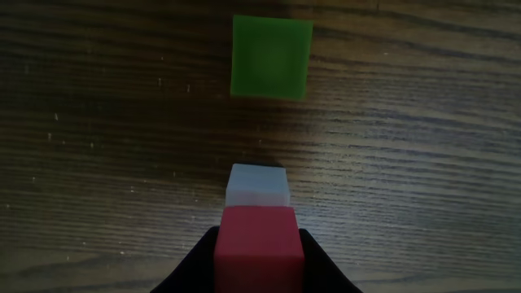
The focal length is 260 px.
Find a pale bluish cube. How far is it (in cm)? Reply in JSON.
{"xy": [256, 186], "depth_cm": 10.8}
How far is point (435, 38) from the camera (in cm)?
11.0
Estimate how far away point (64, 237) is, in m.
0.145
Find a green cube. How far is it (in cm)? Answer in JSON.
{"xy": [271, 56], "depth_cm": 8.8}
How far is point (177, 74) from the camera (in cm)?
11.6
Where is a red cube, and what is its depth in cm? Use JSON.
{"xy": [260, 239], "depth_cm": 8.1}
